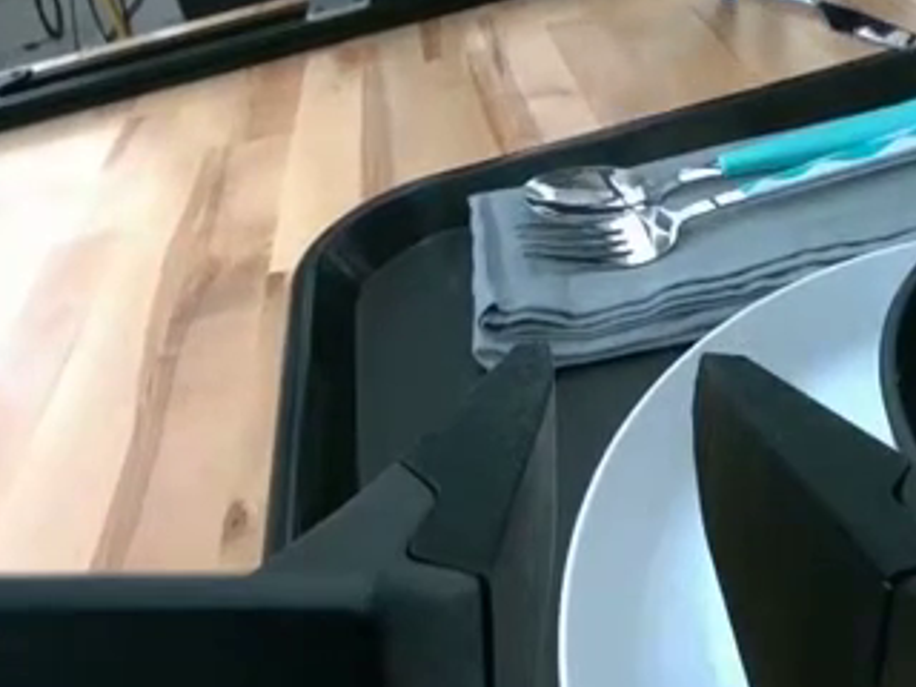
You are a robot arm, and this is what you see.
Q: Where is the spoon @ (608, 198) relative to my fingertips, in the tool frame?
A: Right by 0.7 inches, down by 2.8 inches, forward by 11.0 inches
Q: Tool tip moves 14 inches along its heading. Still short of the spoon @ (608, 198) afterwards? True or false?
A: False
